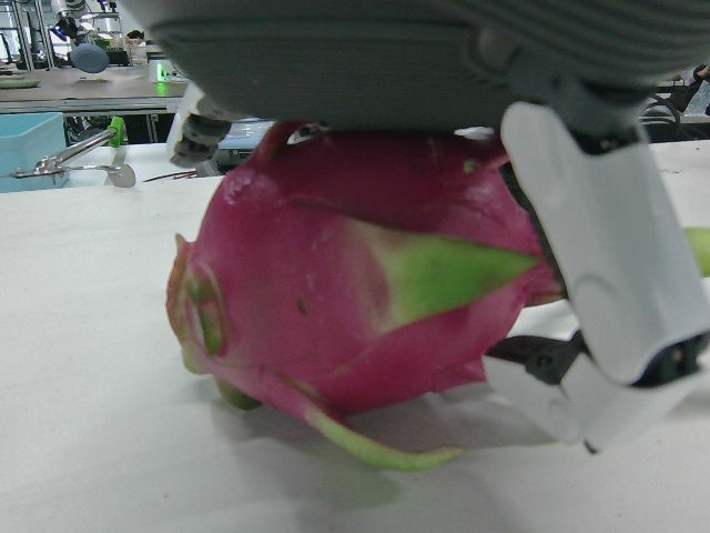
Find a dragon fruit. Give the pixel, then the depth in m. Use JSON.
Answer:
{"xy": [344, 289], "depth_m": 0.121}

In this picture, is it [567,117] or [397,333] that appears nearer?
[567,117]

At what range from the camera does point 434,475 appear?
0.541 ft

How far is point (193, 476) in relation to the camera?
16.5 cm

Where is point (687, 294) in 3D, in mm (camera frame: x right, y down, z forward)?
(50, 5, 78)

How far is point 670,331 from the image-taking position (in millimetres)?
76

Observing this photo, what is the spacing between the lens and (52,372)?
0.710 feet

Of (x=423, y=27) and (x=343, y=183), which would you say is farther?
(x=343, y=183)

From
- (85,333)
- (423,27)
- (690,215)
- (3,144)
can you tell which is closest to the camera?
(423,27)

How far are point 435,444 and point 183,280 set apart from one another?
10.1 centimetres

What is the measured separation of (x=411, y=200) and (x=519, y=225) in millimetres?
27

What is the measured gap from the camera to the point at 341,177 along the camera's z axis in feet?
0.380

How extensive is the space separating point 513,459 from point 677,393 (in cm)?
9.9

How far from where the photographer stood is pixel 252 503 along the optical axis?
15.5 centimetres

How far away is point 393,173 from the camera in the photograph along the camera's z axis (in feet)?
0.376

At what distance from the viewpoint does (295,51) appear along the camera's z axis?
0.254 feet

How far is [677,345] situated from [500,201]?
1.97 inches

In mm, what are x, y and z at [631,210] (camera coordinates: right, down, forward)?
(40, -8, 75)
